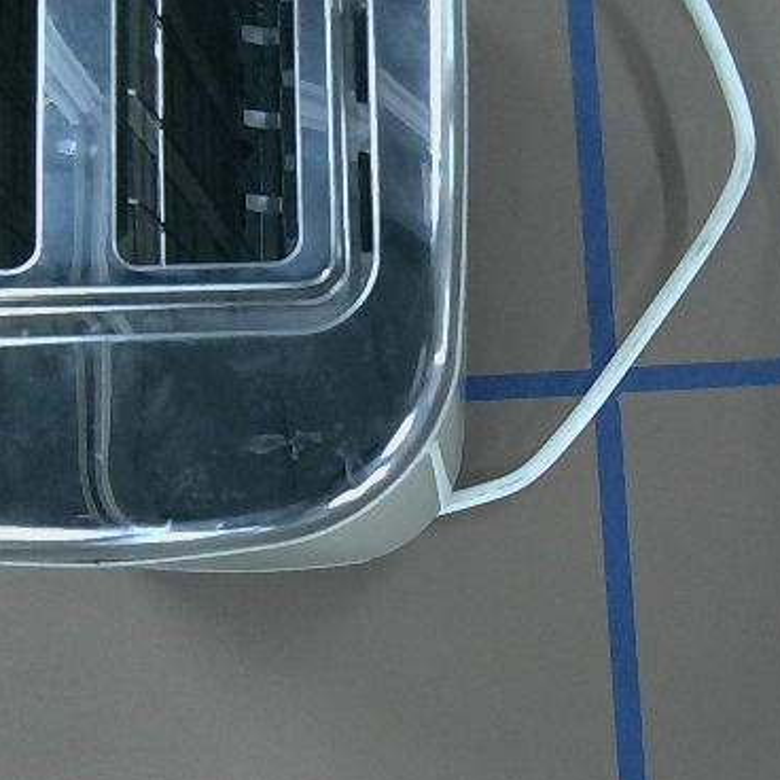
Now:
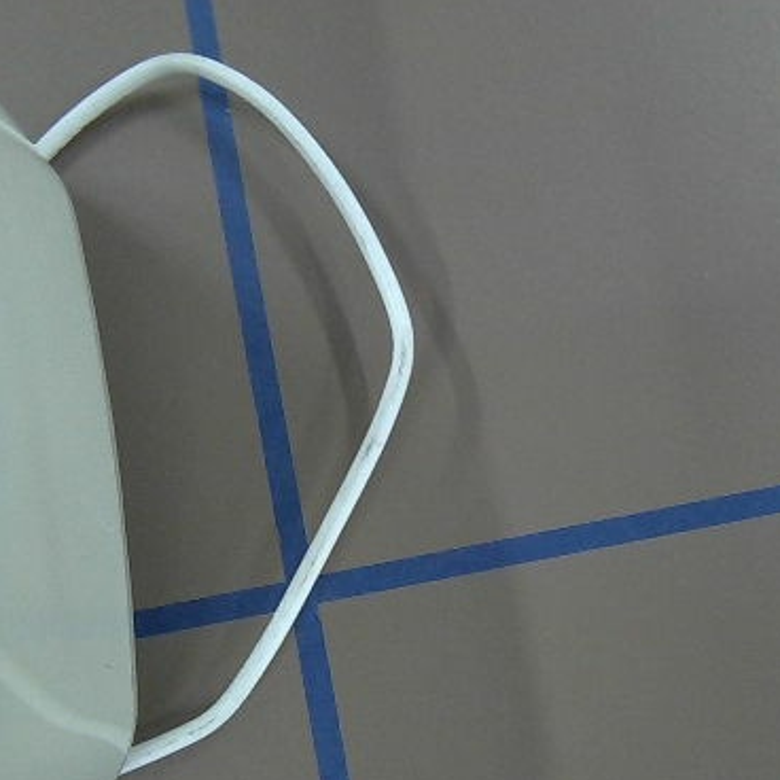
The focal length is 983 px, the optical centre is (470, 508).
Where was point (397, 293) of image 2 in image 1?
[745, 106]
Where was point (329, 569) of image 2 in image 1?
[639, 361]
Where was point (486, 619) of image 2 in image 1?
[773, 429]
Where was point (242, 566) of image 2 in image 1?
[552, 351]
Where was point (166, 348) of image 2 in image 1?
[506, 141]
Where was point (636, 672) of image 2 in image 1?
out of view
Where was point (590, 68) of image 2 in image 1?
out of view
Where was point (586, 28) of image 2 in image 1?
out of view
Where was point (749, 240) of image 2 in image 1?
out of view
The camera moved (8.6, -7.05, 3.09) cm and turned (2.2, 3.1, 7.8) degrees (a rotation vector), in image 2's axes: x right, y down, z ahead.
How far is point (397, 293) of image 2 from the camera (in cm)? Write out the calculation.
Same point in image 1: (745, 106)
Lens distortion: small
Without the rotation = (745, 106) rotated by (-2.2, -3.1, -7.8) degrees = (632, 125)
Disparity in x = 632 - 397 = 235 px
Pixels from centre = 632 - 470 = 162 px
Depth = (focal length · move right - pixels from centre · move ahead) / disparity = (983 · 8.6 - 162 · 3.09) / 235 = (8453.8 - 500.58) / 235 = 7953.22 / 235 = 33.8 cm
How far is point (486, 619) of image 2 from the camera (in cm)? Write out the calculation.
Same point in image 1: (773, 429)
Lens distortion: small
Without the rotation = (773, 429) rotated by (-2.2, -3.1, -7.8) degrees = (704, 432)
Disparity in x = 704 - 486 = 218 px
Pixels from centre = 704 - 470 = 234 px
Depth = (focal length · move right - pixels from centre · move ahead) / disparity = (983 · 8.6 - 234 · 3.09) / 218 = (8453.8 - 723.06) / 218 = 7730.74 / 218 = 35.5 cm
